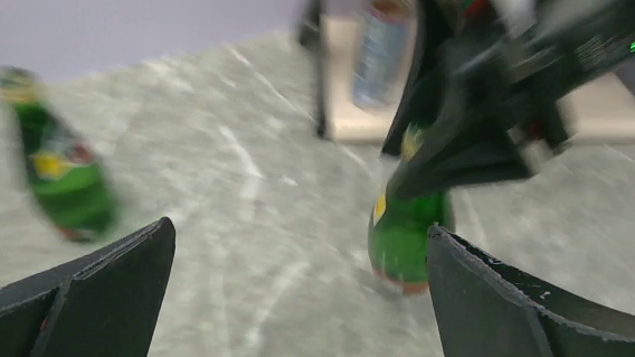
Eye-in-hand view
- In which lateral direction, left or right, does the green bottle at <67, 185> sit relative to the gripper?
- Easy: left.
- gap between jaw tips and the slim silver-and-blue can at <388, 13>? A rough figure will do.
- Estimated at 39 centimetres.
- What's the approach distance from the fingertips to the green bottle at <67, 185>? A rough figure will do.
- Around 15 centimetres to go.
